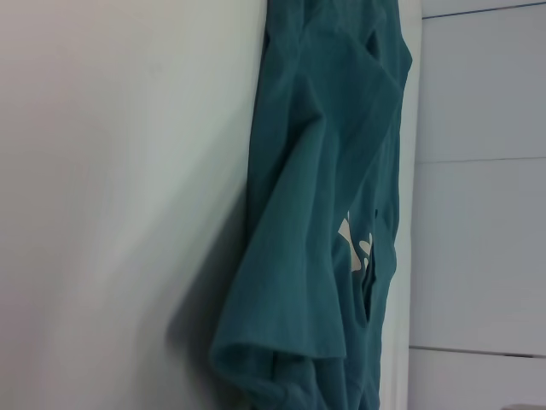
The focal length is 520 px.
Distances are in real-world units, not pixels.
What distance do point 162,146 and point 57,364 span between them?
0.07 metres

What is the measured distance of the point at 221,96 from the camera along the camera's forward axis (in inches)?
8.20

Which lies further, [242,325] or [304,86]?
[304,86]

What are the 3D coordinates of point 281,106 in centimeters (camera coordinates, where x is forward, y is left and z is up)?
(24.5, -0.7, 4.8)

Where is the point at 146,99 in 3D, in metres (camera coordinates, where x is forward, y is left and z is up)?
(0.160, 0.037, 0.033)

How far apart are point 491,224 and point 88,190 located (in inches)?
38.14

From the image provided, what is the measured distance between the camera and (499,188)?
1.01 m

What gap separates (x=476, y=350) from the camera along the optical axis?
0.90m

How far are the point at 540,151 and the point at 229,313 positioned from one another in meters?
1.00

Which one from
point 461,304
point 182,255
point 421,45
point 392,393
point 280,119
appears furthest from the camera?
point 421,45

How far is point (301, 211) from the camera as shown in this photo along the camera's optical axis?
0.23 meters

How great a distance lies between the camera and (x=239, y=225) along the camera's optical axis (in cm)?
22.3

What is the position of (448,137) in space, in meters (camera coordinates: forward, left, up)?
(1.093, -0.377, 0.148)

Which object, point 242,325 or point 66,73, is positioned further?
point 242,325

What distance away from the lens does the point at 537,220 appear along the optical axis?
960 mm

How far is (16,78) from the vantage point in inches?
4.53

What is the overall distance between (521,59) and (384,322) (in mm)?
779

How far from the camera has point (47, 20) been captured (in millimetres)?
123

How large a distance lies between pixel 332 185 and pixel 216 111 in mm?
104

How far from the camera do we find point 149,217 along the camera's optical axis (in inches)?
6.32

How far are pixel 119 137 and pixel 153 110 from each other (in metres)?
0.02

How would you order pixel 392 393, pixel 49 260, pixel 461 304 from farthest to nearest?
pixel 461 304
pixel 392 393
pixel 49 260

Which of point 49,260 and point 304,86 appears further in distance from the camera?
point 304,86
